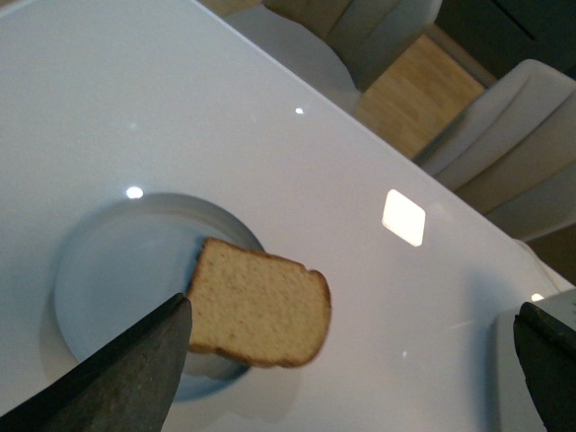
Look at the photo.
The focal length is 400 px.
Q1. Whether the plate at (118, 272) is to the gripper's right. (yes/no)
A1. no

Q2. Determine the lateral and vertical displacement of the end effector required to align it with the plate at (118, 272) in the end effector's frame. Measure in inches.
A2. 7.3 to the left, 5.5 down

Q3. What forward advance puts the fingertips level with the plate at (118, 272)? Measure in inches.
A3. 8.2

